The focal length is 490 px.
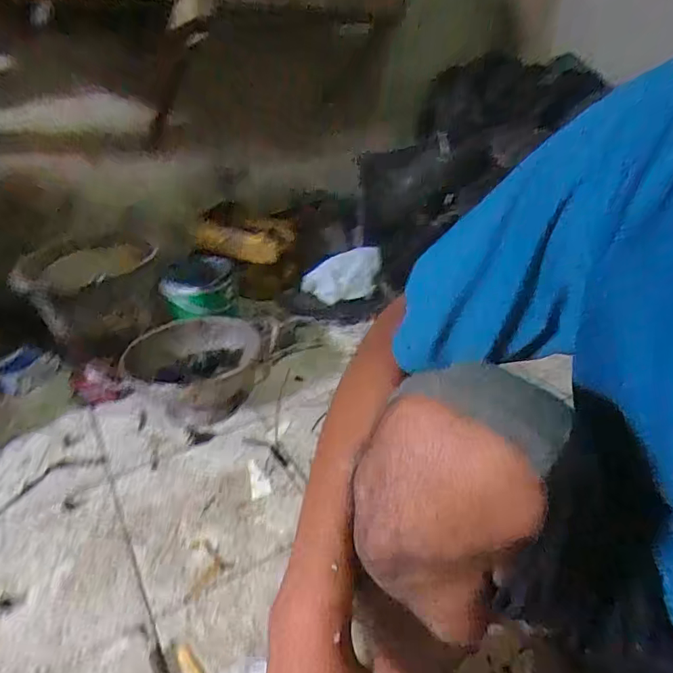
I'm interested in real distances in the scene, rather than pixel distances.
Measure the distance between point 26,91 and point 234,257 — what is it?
0.660m

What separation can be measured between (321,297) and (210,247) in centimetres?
36.0

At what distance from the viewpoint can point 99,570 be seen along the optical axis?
2.424 ft

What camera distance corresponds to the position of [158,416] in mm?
1018

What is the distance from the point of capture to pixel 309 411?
1.027 metres

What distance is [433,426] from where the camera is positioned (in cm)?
24.6

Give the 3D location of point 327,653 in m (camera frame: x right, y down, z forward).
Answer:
(-0.005, 0.183, 0.284)

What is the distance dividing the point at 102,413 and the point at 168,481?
0.278 metres

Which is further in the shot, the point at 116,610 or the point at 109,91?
the point at 109,91

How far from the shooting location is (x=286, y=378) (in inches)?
44.49

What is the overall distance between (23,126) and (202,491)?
3.803 feet

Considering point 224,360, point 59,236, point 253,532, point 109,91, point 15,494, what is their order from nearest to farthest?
1. point 253,532
2. point 15,494
3. point 224,360
4. point 109,91
5. point 59,236

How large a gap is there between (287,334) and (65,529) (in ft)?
2.103

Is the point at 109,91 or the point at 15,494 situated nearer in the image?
the point at 15,494

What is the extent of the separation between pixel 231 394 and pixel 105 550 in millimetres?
392

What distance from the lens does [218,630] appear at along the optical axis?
0.670 metres

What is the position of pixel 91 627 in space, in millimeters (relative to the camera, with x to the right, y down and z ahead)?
(-335, 397, 671)

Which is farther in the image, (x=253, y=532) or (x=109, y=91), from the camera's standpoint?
(x=109, y=91)

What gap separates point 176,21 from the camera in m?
1.002

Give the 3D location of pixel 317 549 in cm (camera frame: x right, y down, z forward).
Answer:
(-1.2, 13.9, 32.0)

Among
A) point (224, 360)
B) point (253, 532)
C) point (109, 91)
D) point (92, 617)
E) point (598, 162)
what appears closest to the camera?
point (598, 162)

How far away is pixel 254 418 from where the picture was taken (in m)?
1.021

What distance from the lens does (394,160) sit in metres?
1.401
